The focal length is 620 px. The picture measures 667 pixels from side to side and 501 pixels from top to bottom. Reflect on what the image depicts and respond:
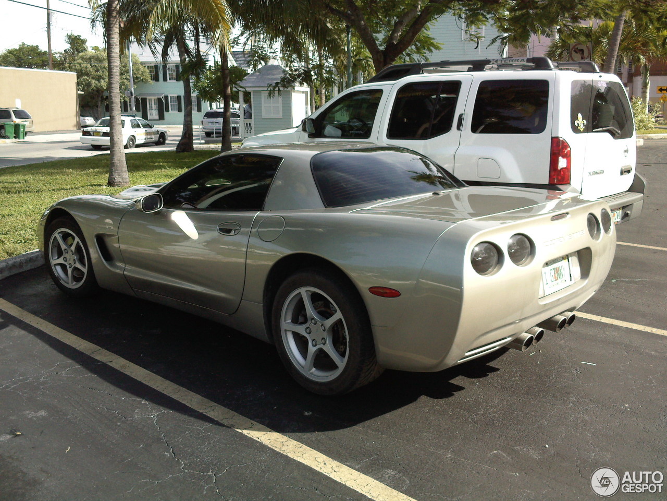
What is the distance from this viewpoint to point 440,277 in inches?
120

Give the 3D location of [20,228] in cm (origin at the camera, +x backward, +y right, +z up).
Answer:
(-830, -416, 29)

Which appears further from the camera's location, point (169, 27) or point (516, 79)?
point (169, 27)

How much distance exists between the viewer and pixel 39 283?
613cm

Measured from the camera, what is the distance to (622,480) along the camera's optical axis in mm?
2828

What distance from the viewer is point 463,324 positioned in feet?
10.0

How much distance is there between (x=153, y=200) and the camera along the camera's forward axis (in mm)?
4660

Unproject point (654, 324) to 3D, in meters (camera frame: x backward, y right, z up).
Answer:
(-4.82, 2.47, -0.57)

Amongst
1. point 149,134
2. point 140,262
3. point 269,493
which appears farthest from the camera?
point 149,134

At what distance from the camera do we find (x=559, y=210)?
3740mm

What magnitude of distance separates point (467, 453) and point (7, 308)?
418 cm

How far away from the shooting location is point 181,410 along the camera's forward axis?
139 inches

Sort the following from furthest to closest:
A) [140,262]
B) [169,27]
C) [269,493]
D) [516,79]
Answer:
[169,27], [516,79], [140,262], [269,493]

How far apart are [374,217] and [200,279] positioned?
141 centimetres

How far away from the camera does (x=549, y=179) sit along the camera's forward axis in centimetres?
607

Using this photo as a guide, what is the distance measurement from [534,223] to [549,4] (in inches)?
461

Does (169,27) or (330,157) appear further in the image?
(169,27)

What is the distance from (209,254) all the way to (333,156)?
1073 mm

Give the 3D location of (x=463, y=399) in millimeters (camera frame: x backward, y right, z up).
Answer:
(-3645, 758, -868)

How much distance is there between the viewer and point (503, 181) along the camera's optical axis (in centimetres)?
635

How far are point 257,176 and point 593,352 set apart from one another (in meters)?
2.61

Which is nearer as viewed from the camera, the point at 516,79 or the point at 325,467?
the point at 325,467

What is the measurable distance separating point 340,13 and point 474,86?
34.1 feet
